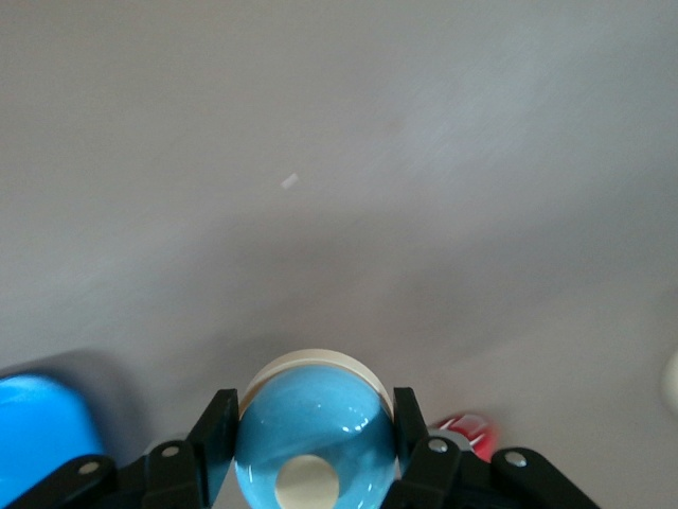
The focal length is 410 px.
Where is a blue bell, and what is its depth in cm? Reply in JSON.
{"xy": [311, 435], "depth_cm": 12.5}
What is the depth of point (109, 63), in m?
0.242
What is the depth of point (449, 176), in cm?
24.2
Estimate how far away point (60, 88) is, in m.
0.246
